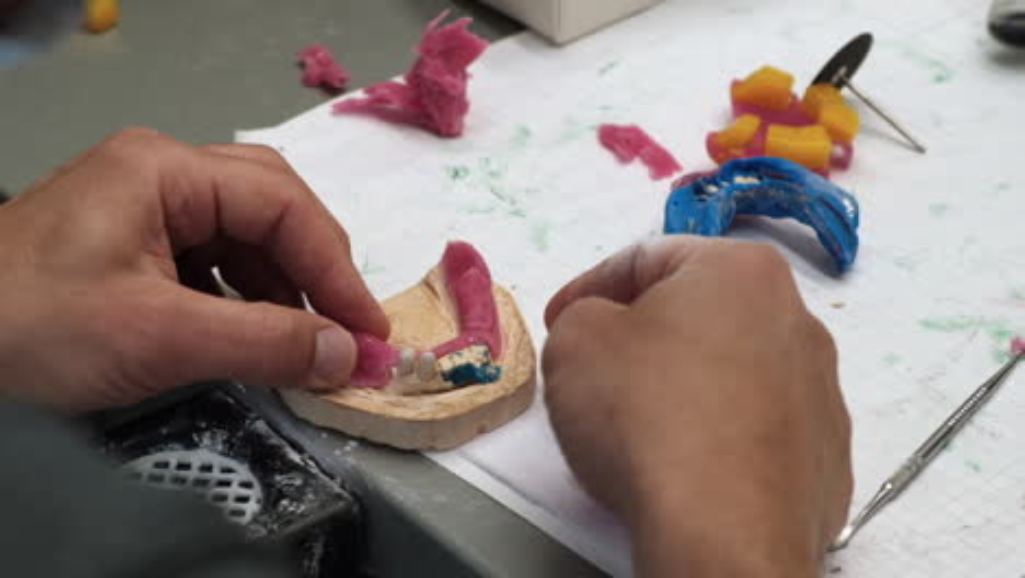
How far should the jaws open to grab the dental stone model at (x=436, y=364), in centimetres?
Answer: 6.6
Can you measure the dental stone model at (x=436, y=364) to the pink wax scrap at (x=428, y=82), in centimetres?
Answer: 16.5
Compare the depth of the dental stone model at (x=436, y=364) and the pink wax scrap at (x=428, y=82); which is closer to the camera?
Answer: dental stone model
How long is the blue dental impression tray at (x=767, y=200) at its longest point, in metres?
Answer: 0.063
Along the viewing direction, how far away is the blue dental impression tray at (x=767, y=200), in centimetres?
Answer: 68.7
